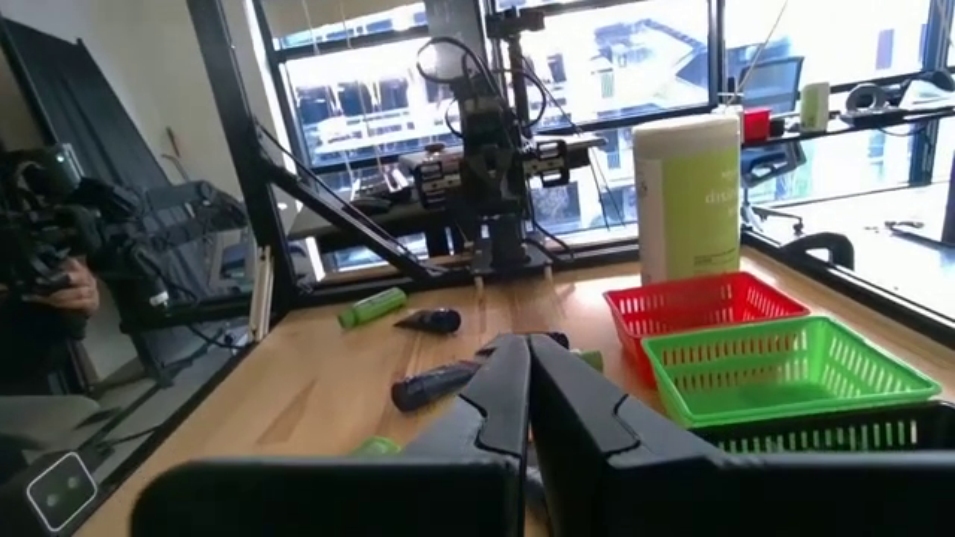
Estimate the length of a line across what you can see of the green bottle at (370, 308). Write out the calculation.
Actual span ≈ 9.8 cm
Endpoints: (339, 323), (403, 293)
Span in the image = sqrt((403 - 339)^2 + (323 - 293)^2) = 71 px
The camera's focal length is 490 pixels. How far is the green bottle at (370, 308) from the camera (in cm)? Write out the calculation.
Depth = focal length * actual span / span in the image = 490 * 9.8 / 71 = 67.6 cm
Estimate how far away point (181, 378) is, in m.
2.43
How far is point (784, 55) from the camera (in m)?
3.13
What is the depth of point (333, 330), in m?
0.66
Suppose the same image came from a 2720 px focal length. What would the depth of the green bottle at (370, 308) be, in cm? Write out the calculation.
Depth = focal length * actual span / span in the image = 2720 * 9.8 / 71 = 375.4 cm
